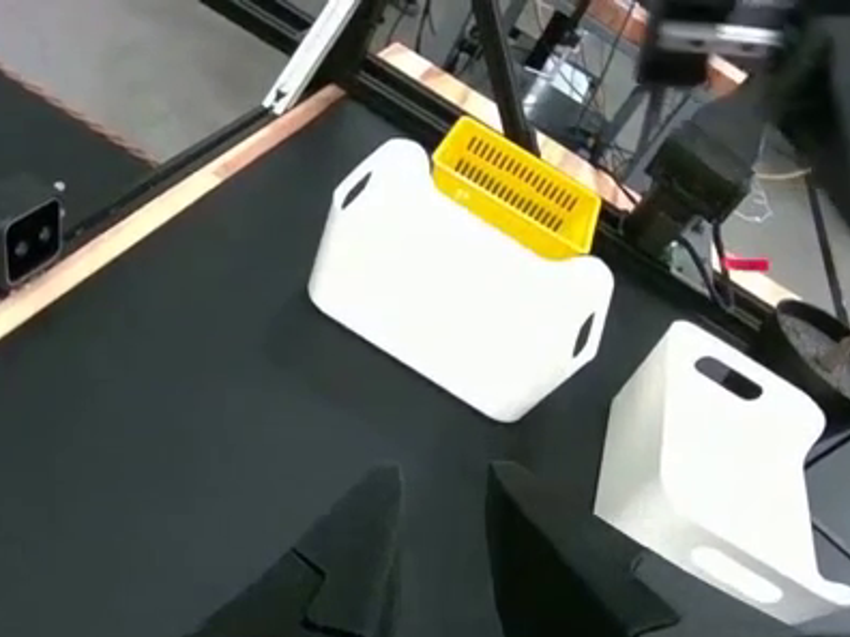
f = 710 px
forward TCP travel left to the white basket at 724,472 (inches) = 12.0
left or right from the fingertips to the white basket at 724,472 = right
